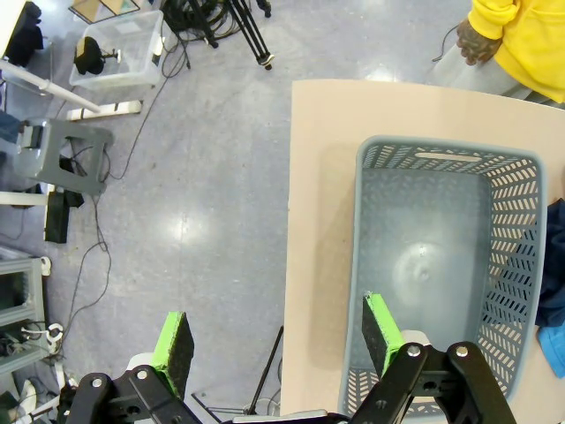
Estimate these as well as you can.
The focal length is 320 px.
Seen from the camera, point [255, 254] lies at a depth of 1.32 m.
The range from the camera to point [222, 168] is 1.35 m.
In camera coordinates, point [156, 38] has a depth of 1.28 m.
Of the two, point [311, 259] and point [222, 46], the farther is point [222, 46].
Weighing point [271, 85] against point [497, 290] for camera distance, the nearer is point [497, 290].
